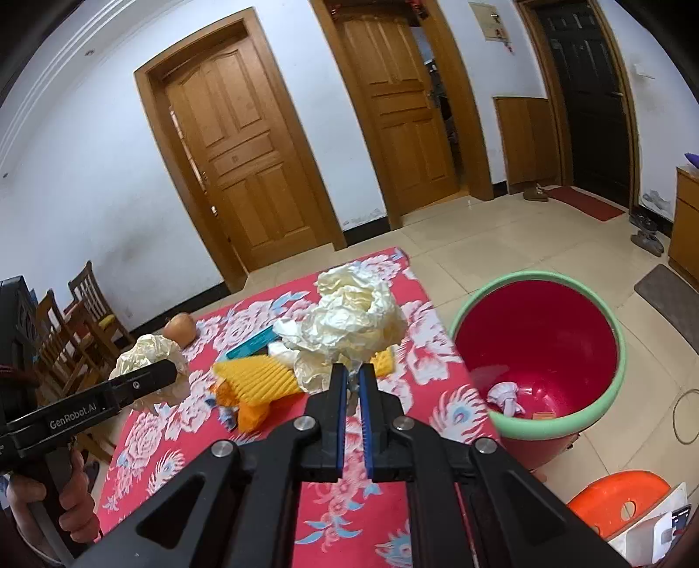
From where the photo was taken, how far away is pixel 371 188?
5.835 ft

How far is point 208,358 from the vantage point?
410 mm

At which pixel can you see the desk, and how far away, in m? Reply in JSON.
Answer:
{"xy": [350, 503], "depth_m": 0.177}

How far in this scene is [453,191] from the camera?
222.5cm

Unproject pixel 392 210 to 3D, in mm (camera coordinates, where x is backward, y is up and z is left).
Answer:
(-1896, 694, -311)

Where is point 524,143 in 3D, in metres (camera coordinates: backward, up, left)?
(-1.653, 1.391, -1.507)

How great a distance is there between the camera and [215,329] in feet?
1.593

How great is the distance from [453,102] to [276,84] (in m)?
1.381

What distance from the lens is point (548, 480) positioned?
1.445 ft

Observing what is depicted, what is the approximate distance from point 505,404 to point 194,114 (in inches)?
94.98

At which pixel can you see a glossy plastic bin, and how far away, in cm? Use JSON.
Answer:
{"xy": [542, 350], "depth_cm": 37.5}

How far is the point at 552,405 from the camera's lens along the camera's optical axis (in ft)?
1.202

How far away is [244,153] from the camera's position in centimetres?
167.3

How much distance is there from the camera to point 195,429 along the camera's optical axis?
28.6cm

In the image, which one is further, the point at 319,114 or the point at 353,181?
the point at 353,181

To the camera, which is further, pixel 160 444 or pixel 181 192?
pixel 181 192

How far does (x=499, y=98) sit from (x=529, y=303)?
2.175 m

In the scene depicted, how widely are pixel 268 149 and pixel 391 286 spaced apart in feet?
5.962
